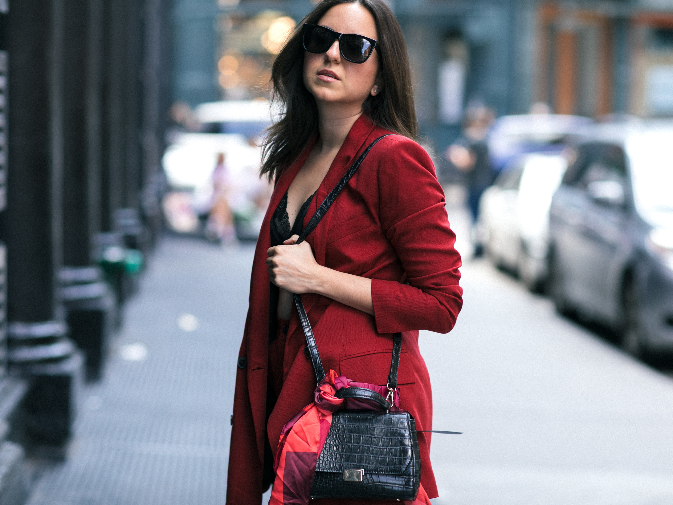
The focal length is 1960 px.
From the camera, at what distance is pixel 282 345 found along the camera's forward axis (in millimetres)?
5056

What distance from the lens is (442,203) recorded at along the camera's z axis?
4.75m

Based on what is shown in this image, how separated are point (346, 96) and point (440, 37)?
59559 mm

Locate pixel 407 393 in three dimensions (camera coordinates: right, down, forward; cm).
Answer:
(17, 34, 478)

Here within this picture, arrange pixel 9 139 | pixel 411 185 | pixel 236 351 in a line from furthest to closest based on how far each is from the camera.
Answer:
pixel 236 351 > pixel 9 139 > pixel 411 185

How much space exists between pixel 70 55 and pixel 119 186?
5.99m

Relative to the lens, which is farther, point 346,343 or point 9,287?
point 9,287

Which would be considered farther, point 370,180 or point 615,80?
point 615,80

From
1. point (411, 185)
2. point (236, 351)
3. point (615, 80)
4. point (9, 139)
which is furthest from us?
point (615, 80)

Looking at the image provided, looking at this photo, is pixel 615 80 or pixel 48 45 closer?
pixel 48 45

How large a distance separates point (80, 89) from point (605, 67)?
167ft

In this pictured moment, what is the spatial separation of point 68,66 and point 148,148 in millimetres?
13435

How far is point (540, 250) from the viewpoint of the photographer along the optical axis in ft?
73.7

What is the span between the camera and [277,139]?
5.55 m

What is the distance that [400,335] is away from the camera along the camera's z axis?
190 inches

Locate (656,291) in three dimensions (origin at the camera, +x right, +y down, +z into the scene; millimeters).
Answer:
(2468, 299, 15106)

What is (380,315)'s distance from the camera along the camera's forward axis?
4714 millimetres

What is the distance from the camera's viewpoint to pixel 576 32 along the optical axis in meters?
62.4

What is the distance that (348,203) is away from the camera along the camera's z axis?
15.7ft

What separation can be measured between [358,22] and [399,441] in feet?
3.54

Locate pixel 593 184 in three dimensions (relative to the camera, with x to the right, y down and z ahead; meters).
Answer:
(2.37, -0.62, 18.04)

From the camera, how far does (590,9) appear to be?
60.8 m

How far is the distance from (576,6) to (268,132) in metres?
55.9
